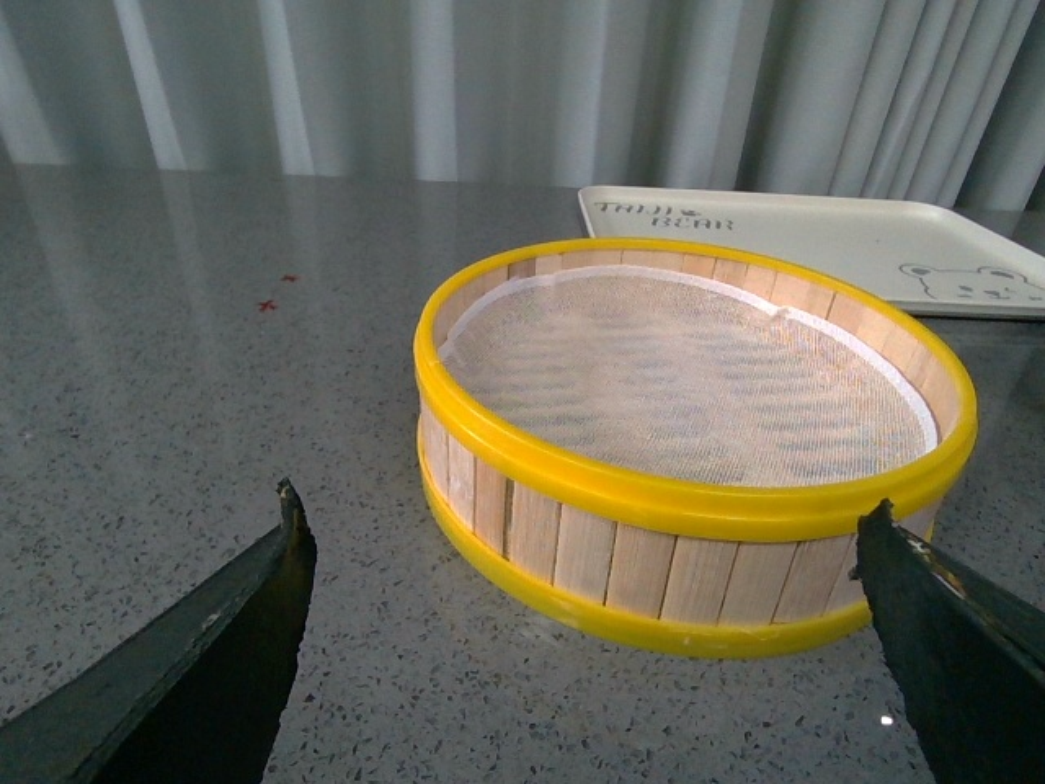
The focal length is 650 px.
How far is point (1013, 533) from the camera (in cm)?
26.8
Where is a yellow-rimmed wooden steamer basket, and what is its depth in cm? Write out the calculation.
Position in the image: (647, 559)
Edges: (420, 390), (939, 502)
Size in the image = √((939 − 420)² + (502 − 390)²) = 531 px
True size ≈ 17.1 cm
Depth = focal length × true size ÷ size in the image = 650 × 17.1 ÷ 531 = 20.9 cm
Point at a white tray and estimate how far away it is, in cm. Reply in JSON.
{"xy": [926, 260], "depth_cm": 56.4}
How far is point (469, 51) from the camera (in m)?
0.645
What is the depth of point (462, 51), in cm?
64.2
